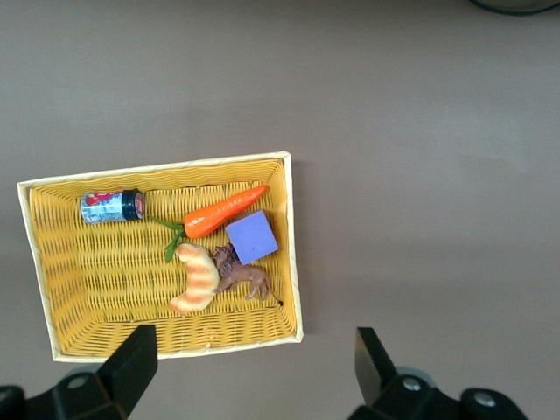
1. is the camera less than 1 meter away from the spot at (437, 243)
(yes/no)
Yes
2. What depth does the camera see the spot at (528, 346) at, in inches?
Roughly 23.4 inches
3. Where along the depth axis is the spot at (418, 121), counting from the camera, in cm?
Roughly 55.0 centimeters
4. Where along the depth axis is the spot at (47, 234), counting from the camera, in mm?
Roughly 506 millimeters
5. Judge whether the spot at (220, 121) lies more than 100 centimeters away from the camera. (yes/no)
No
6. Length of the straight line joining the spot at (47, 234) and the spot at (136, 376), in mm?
Roughly 482 millimeters
